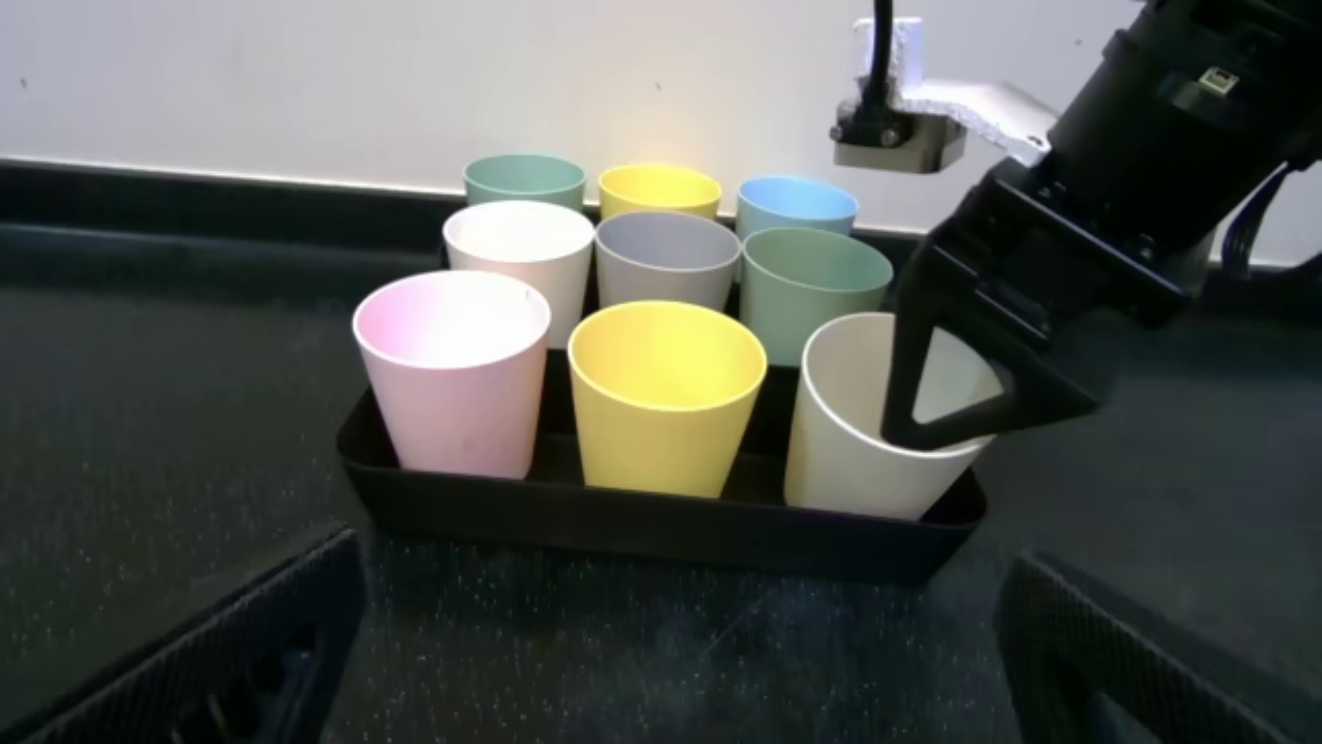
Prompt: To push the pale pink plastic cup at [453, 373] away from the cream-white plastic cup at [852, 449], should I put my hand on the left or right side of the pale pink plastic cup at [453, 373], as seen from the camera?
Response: right

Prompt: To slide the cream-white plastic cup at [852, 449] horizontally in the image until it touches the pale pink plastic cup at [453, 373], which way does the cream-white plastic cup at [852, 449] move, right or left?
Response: left

